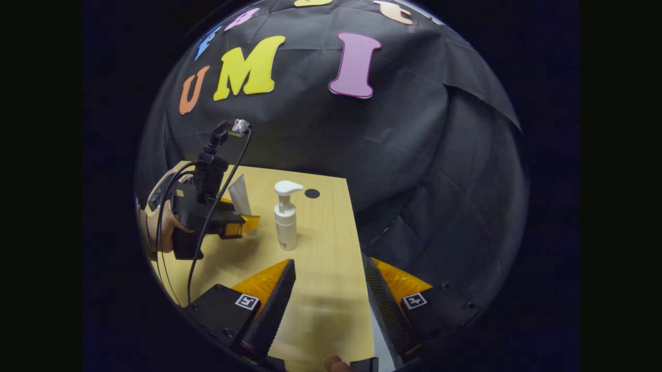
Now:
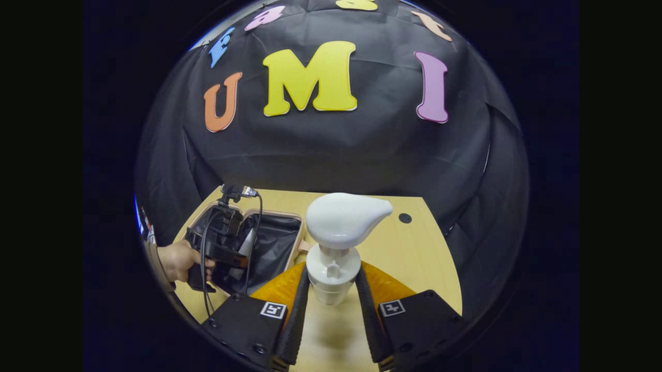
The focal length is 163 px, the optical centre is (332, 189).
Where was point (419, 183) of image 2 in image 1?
[343, 163]
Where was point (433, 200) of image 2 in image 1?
[358, 183]
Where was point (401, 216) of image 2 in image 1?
[308, 191]
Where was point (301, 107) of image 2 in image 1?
[235, 92]
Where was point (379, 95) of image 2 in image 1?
[294, 76]
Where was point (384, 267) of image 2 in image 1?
[266, 233]
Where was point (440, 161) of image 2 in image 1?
[365, 140]
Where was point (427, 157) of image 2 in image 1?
[347, 135]
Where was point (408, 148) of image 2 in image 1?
[324, 124]
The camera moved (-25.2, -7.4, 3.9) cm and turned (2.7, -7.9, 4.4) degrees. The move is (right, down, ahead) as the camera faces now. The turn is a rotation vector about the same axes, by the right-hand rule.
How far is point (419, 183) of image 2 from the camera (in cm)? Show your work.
Match in image 1: (343, 163)
Lens distortion: too large to triangulate
Estimated depth ≈ 62.4 cm
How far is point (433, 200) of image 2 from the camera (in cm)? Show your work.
Match in image 1: (358, 183)
Lens distortion: too large to triangulate
Estimated depth ≈ 67.1 cm
